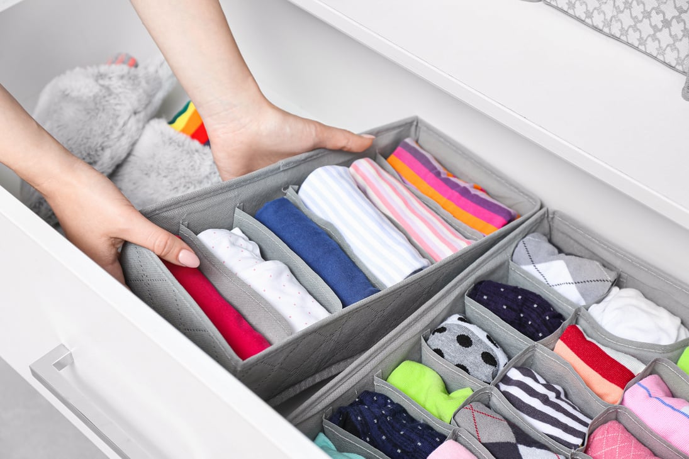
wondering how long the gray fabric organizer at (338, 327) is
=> ~33.0 centimeters
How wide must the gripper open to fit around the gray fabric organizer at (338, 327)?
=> ~17.7 centimeters
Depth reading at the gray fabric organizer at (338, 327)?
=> ~79.4 centimeters
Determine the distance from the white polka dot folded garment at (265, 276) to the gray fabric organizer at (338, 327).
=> ~8.5 centimeters
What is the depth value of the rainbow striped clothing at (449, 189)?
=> ~96.0 centimeters
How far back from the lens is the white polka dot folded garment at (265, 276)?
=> ~83.9 centimeters
